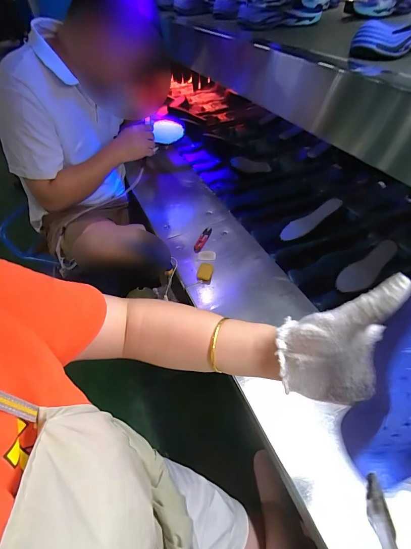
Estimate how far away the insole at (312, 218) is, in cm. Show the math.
Edges: (280, 238), (342, 202)
Real size parallel to the image plane ≈ 21.5 cm
Size in the image = √((342 − 280)² + (238 − 202)²) = 72 px
Focal length ≈ 290 px
Distance from the camera = focal length × real size / size in the image = 290 × 21.5 / 72 = 86.6 cm
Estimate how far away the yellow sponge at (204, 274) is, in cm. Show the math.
Edges: (207, 263), (202, 282)
Real size parallel to the image plane ≈ 5.1 cm
Size in the image = √((207 − 202)² + (282 − 263)²) = 20 px
Distance from the camera = focal length × real size / size in the image = 290 × 5.1 / 20 = 74.0 cm
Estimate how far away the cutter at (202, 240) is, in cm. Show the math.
Edges: (209, 228), (195, 252)
Real size parallel to the image plane ≈ 8.1 cm
Size in the image = √((209 − 195)² + (252 − 228)²) = 28 px
Distance from the camera = focal length × real size / size in the image = 290 × 8.1 / 28 = 83.9 cm
